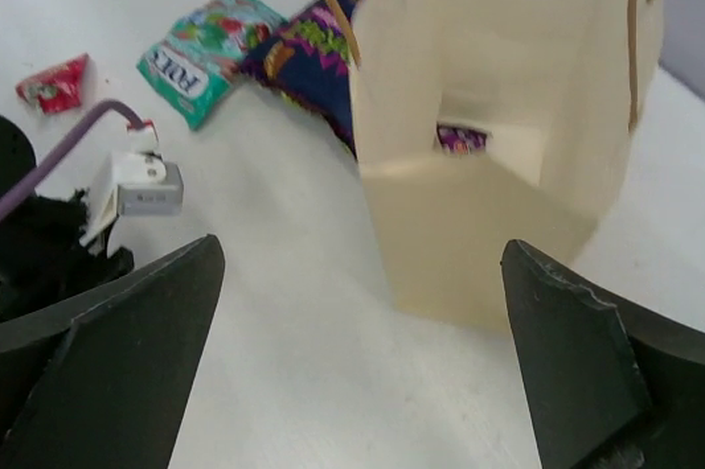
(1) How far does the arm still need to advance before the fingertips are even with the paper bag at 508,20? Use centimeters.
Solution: 25.7 cm.
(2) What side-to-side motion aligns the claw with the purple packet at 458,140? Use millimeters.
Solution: Right: 75 mm.
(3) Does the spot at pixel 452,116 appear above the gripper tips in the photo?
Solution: Yes.
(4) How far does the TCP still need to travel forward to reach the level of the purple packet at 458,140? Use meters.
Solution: 0.271 m.
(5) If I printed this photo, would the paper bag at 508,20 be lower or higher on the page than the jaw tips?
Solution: Higher.
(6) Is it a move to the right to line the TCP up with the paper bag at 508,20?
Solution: Yes.
